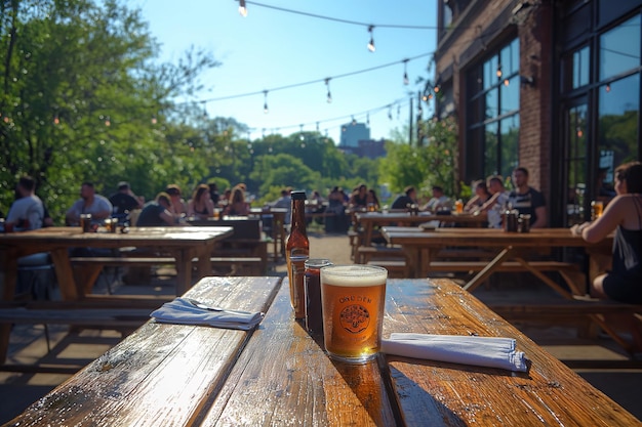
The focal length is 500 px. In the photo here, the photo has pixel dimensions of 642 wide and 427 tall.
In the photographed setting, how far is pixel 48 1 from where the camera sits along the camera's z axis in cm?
927

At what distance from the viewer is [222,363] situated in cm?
109

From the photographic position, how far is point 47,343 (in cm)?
373

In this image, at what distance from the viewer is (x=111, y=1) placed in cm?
1138

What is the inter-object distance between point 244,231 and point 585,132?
164 inches

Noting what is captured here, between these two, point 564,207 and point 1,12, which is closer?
point 564,207

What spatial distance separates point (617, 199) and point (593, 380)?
1.16m

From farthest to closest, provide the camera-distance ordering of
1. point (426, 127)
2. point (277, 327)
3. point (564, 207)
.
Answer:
1. point (426, 127)
2. point (564, 207)
3. point (277, 327)

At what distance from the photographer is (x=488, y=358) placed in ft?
3.47

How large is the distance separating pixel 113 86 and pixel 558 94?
931cm

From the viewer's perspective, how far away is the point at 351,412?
848 mm

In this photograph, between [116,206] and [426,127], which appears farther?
[426,127]

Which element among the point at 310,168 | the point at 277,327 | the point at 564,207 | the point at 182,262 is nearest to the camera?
the point at 277,327

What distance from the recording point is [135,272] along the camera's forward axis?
6.46m

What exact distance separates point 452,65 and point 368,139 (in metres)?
61.3

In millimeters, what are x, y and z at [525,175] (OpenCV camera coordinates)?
(2327, -432, 5730)

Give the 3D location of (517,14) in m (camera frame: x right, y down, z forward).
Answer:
(2.51, -2.54, 6.43)

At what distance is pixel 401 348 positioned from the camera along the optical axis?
1.13 meters

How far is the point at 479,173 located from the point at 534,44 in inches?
144

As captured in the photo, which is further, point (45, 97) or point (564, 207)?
point (45, 97)

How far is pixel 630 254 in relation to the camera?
10.3ft

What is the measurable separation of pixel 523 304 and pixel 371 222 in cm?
379

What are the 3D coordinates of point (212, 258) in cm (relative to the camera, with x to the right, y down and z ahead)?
(-124, 52, 577)
